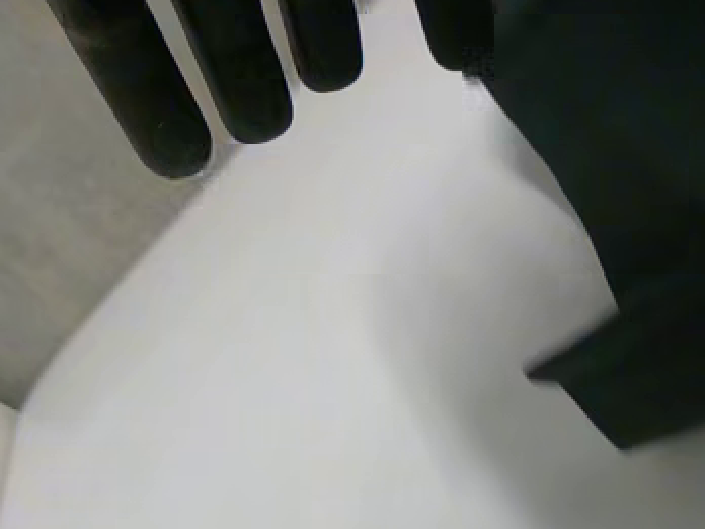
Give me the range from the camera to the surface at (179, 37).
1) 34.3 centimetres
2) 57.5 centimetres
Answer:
2
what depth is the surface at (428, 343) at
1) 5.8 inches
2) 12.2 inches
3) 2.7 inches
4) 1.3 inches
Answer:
2
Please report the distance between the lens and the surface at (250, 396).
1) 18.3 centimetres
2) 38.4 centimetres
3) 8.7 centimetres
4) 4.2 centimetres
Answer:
2
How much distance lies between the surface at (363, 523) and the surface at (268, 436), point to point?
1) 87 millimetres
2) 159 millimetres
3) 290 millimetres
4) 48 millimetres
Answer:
1
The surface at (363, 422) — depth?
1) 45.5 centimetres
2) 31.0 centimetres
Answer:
2
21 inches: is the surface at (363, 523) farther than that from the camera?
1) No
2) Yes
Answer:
1
